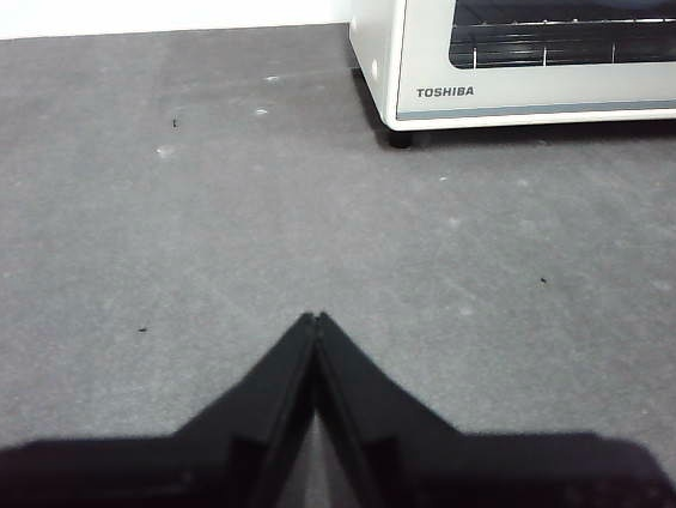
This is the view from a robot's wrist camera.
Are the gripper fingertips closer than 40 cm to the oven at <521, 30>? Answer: yes
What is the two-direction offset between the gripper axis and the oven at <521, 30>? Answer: right by 13.7 cm and up by 6.3 cm
